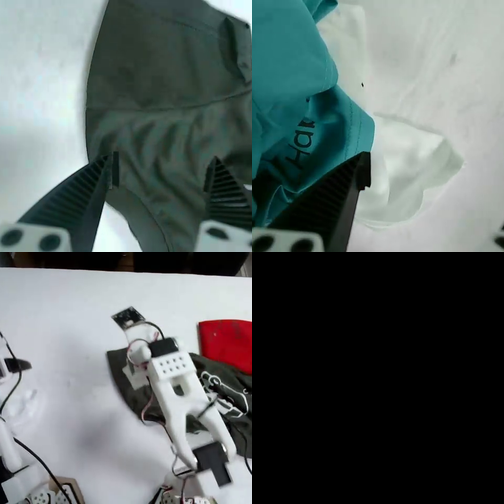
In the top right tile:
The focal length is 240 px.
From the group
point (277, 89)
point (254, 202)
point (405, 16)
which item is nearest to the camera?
point (277, 89)

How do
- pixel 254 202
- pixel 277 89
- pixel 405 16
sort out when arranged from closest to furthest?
1. pixel 277 89
2. pixel 254 202
3. pixel 405 16

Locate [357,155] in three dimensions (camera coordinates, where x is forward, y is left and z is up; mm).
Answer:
(129, 11, -16)

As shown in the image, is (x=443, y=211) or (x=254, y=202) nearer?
(x=254, y=202)

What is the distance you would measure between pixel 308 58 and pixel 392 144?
0.098 m

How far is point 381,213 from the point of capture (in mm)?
197

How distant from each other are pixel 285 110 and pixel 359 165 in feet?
0.180

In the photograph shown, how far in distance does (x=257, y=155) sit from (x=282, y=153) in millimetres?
55

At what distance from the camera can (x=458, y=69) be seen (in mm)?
197

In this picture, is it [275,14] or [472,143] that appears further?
[472,143]

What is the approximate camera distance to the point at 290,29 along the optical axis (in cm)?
12.7

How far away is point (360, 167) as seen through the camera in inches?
4.71

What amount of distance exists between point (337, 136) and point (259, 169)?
67 mm

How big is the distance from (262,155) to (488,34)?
0.658 feet

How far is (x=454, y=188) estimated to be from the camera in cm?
20.8

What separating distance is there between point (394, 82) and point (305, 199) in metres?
0.131

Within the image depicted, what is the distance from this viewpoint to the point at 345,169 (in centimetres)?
11.6

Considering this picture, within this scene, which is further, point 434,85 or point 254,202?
point 434,85

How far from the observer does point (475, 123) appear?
201mm

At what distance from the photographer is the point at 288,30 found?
126mm

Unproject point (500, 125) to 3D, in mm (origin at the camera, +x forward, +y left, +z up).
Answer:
(201, -105, 1)

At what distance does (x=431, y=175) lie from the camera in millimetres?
196

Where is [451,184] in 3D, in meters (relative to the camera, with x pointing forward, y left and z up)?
(0.208, -0.065, -0.052)
